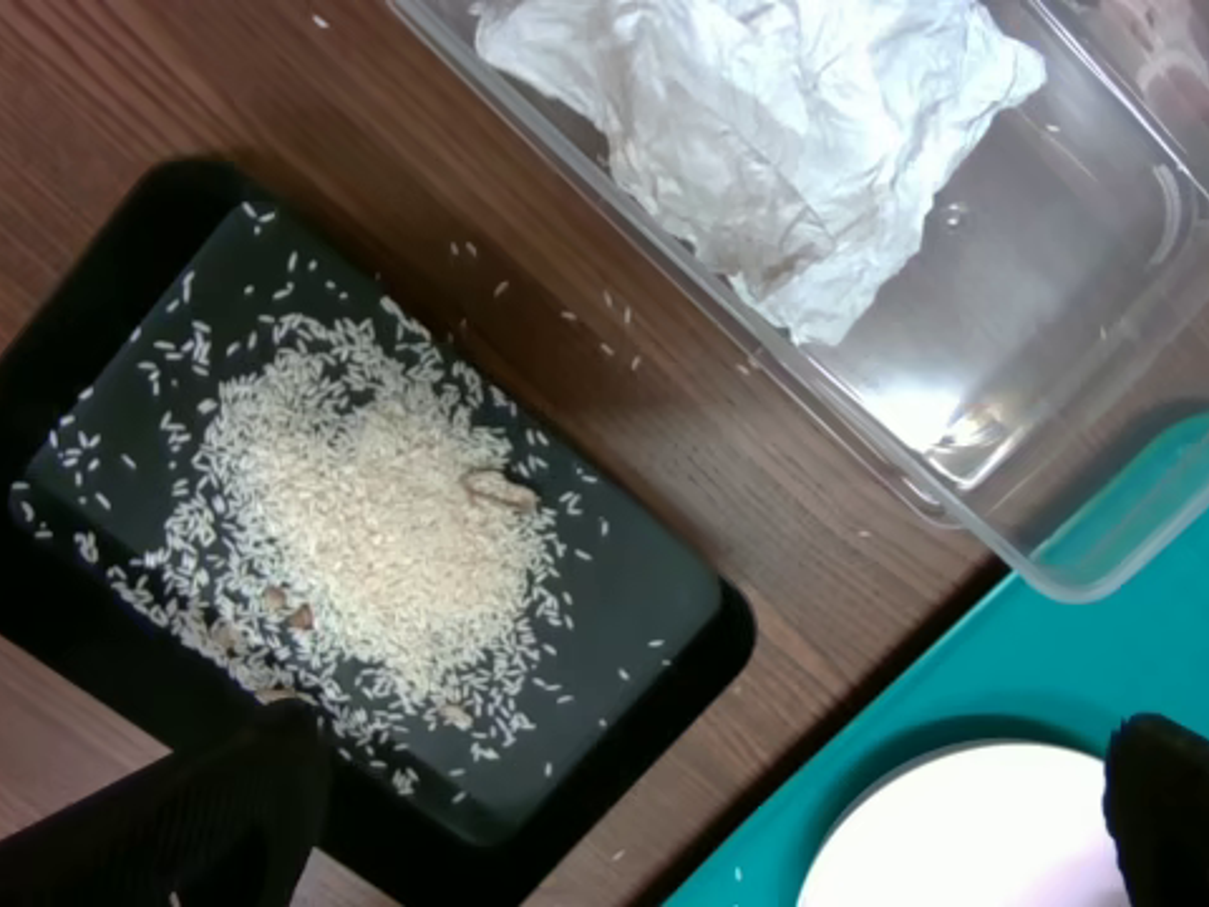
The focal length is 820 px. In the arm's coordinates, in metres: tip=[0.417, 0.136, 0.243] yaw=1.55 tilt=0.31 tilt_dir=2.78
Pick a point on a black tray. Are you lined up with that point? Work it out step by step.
Black tray: at (442, 845)
Spot straight below the gripper: (655, 437)
Error right in the image ≈ -0.095 m
Error up in the image ≈ -0.184 m
Image right, in the arm's axes = (cos(yaw), sin(yaw)) = (cos(1.55), sin(1.55)) = (0.021, 1.000)
Image up, in the arm's axes = (-sin(yaw), cos(yaw)) = (-1.000, 0.021)
Move = error right · image right + error up · image up = -0.095 · (0.021, 1.000) + (-0.184) · (-1.000, 0.021) = (0.182, -0.099) m
Goal = tip + move = (0.417, 0.136) + (0.182, -0.099) = (0.599, 0.037) m
Length of the move = √(0.182² + (-0.099)²) = 0.207 m
Lined up (within 0.02 m)? 0.207 ≥ 0.02, so no
